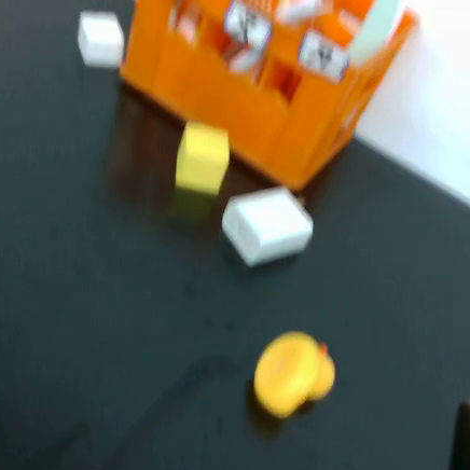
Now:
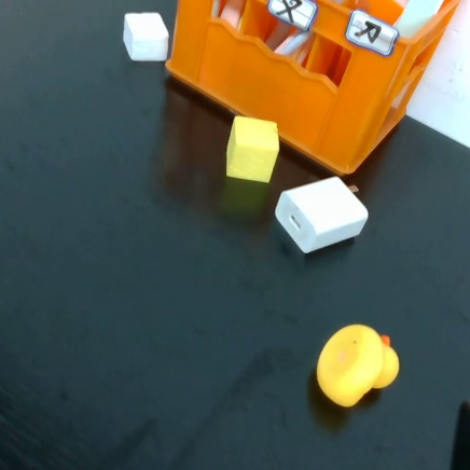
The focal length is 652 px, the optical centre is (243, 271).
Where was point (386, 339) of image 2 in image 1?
[324, 348]
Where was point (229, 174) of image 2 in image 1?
[178, 180]
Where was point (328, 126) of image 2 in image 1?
[278, 141]
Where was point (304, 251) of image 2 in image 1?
[249, 260]
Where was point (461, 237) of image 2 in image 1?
[401, 256]
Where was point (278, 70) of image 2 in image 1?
[232, 86]
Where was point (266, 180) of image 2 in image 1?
[215, 189]
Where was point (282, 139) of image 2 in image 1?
[233, 151]
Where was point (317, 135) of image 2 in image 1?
[267, 149]
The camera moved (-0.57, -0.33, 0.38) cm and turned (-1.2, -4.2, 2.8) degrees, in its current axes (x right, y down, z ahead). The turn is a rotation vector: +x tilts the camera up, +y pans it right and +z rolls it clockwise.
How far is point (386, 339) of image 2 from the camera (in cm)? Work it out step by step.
Match in image 1: (324, 348)
Lens distortion: small
Without the rotation = (324, 348) rotated by (1.2, 4.2, -2.8) degrees = (376, 330)
Disparity in x = 376 - 386 = -10 px
Pixels from centre = 376 - 243 = 133 px
Depth = (focal length * move right - pixels from centre * move ahead) / disparity = (652 * (-0.57) - 133 * 0.38) / (-10) = (-371.64 - 50.54) / (-10) = -422.18 / (-10) = 42.2 cm
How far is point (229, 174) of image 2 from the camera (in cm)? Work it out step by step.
Match in image 1: (178, 180)
Lens distortion: small
Without the rotation = (178, 180) rotated by (1.2, 4.2, -2.8) degrees = (221, 169)
Disparity in x = 221 - 229 = -8 px, too small to triangulate
Estimated depth: about 51.3 cm
